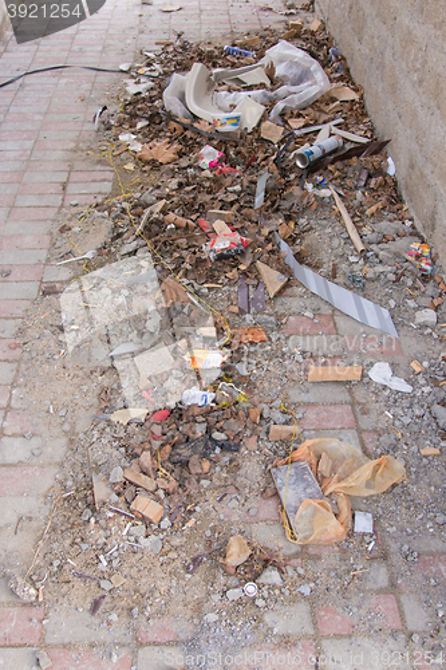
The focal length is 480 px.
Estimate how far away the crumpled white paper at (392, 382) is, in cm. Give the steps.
Endpoints: (377, 362), (408, 393)
Physical size ≈ 28.4 cm
Size in pixels = √((408 − 377)² + (393 − 362)²) = 44 px
Distance from the camera = focal length × physical size ÷ size in pixels = 480 × 28.4 ÷ 44 = 309.8 cm
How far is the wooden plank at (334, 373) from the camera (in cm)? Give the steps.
Endpoints: (307, 374), (361, 372)
Physical size ≈ 35.2 cm
Size in pixels = √((361 − 307)² + (374 − 372)²) = 54 px
Distance from the camera = focal length × physical size ÷ size in pixels = 480 × 35.2 ÷ 54 = 312.9 cm
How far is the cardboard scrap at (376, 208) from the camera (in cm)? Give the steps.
Endpoints: (366, 215), (386, 200)
Physical size ≈ 22.0 cm
Size in pixels = √((386 − 366)² + (215 − 200)²) = 25 px
Distance from the camera = focal length × physical size ÷ size in pixels = 480 × 22.0 ÷ 25 = 422.4 cm
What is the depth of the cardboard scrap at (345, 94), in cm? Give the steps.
Endpoints: (329, 94), (357, 93)
Physical size ≈ 31.7 cm
Size in pixels = √((357 − 329)² + (94 − 93)²) = 28 px
Distance from the camera = focal length × physical size ÷ size in pixels = 480 × 31.7 ÷ 28 = 543.4 cm
